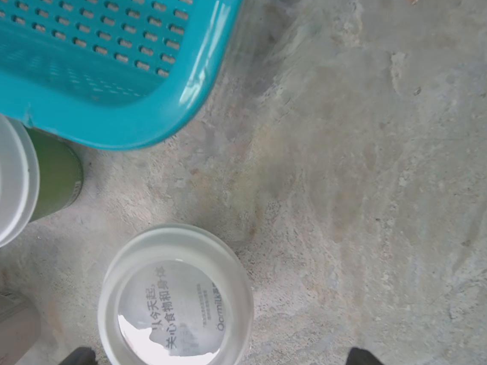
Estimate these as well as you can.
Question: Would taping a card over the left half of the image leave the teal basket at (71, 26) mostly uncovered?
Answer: no

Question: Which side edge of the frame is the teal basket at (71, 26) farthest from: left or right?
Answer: right

